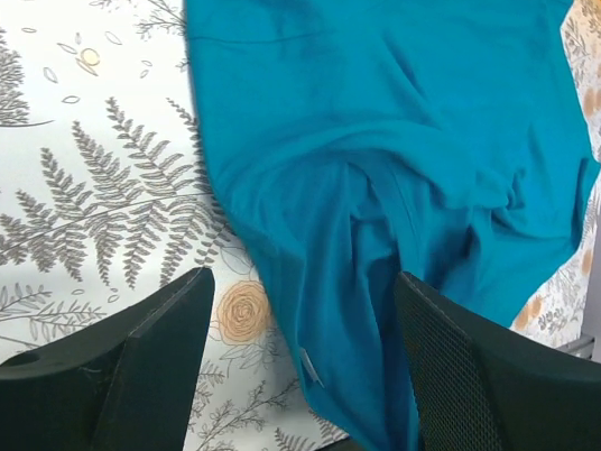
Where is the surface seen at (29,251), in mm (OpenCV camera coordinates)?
(-118, 12, 191)

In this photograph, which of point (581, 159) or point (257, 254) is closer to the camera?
point (257, 254)

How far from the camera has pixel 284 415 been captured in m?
0.30

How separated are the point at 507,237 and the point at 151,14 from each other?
1.303 ft

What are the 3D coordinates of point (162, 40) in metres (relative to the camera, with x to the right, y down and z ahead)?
(-0.068, -0.091, 0.216)

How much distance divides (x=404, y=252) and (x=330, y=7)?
17.2cm

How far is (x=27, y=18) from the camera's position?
180mm

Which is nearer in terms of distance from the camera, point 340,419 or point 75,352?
point 75,352

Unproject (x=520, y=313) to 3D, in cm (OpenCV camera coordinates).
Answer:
(26.8, 10.7, 52.9)

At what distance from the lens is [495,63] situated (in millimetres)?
407

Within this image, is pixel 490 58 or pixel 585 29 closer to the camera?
pixel 490 58

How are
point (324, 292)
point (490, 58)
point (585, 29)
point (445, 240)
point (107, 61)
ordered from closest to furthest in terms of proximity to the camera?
point (107, 61) → point (324, 292) → point (445, 240) → point (490, 58) → point (585, 29)

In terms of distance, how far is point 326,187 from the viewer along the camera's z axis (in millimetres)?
290

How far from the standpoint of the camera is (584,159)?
579 millimetres

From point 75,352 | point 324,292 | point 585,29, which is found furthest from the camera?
point 585,29

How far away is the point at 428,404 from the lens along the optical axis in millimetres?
107

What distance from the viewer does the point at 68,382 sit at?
0.06 meters

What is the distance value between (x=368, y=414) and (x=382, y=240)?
0.12 meters

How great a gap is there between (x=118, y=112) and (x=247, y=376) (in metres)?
0.17

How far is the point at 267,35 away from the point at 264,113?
4.3 cm

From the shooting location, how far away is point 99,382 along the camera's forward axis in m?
0.07

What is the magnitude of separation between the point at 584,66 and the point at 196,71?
0.55 metres

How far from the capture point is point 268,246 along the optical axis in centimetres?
24.3
